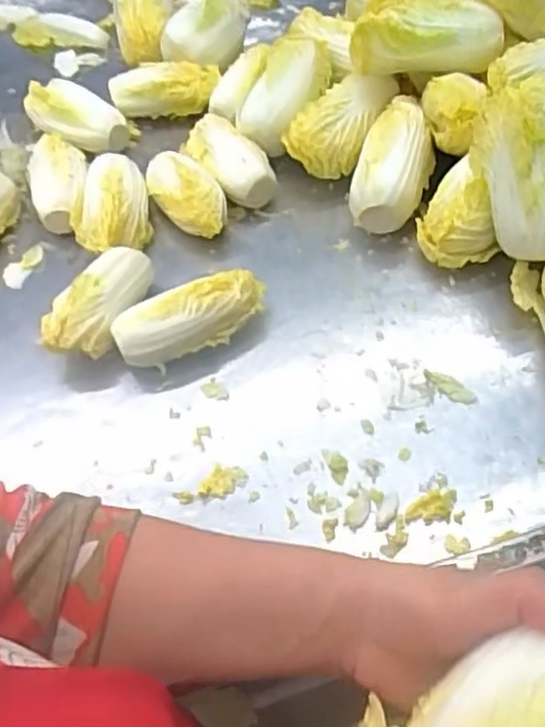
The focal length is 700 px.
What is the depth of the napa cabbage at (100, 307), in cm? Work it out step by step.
Opposite edges: (132, 249), (63, 353)
True size ≈ 10.4 cm
Apparent size = √((132 - 63)² + (353 - 249)²) = 125 px
Depth = focal length × true size / apparent size = 700 × 10.4 / 125 = 58.2 cm
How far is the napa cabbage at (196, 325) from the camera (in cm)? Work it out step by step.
Opposite edges: (116, 347), (263, 291)
True size ≈ 12.9 cm
Apparent size = √((263 - 116)² + (347 - 291)²) = 157 px
Depth = focal length × true size / apparent size = 700 × 12.9 / 157 = 57.5 cm
